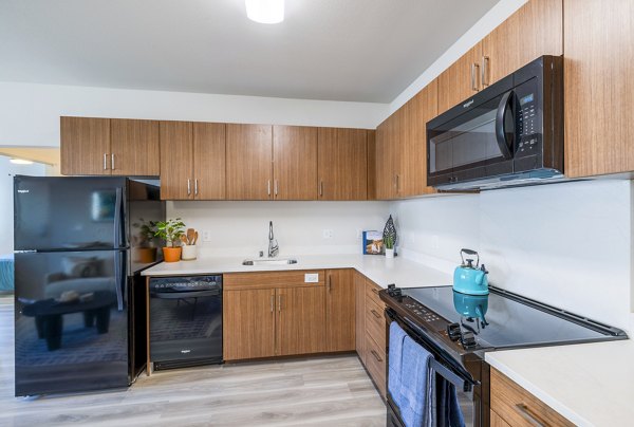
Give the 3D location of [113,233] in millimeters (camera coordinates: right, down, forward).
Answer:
(-1493, 143, 2162)

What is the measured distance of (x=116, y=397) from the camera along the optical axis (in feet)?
7.03

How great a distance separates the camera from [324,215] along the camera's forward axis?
10.5 feet

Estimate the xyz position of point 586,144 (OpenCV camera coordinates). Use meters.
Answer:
(0.85, -0.22, 0.93)

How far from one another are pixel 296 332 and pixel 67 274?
178 cm

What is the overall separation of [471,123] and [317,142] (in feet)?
5.56

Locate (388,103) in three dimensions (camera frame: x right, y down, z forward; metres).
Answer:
(0.79, -1.22, 3.26)

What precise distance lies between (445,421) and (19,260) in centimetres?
280

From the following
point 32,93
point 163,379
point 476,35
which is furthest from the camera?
point 32,93

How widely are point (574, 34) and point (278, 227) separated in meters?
2.61

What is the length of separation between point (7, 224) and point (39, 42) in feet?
16.2

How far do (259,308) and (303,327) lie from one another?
423mm

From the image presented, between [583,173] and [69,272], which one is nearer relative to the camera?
[583,173]

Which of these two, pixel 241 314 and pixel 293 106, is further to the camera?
pixel 293 106

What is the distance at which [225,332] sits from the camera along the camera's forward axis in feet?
8.10

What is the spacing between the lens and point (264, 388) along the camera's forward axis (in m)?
2.22

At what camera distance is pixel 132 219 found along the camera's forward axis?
2.29 m

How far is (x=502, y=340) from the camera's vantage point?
40.7 inches

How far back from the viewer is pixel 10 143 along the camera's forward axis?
2754 millimetres

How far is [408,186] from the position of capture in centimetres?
217

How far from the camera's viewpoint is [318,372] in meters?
2.43

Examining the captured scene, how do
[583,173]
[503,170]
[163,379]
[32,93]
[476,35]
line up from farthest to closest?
[32,93] → [163,379] → [476,35] → [503,170] → [583,173]
